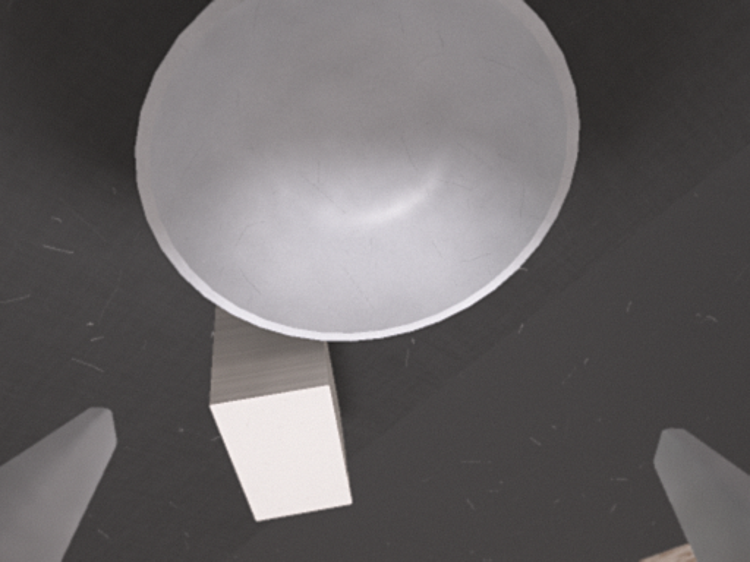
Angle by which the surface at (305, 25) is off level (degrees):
35
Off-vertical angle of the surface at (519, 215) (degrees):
26
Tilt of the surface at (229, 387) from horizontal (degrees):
90
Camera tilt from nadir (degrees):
41
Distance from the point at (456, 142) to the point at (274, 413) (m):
0.096
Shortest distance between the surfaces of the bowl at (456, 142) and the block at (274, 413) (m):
0.007
